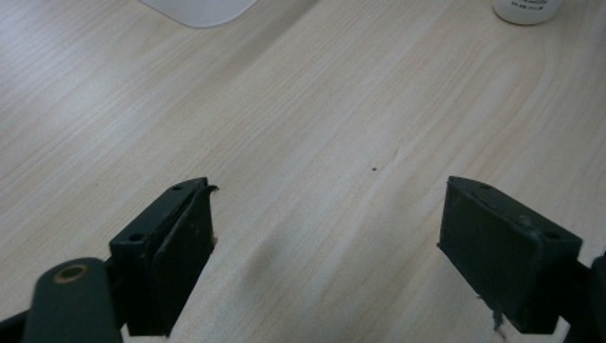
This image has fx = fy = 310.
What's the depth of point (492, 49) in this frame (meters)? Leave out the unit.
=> 0.159
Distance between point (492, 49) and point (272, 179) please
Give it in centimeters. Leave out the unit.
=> 13.2
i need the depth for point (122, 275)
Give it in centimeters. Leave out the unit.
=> 6.4
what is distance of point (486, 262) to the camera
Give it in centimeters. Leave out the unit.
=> 7.7
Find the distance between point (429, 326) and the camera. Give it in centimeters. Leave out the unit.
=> 10.9
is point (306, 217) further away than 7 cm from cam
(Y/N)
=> Y
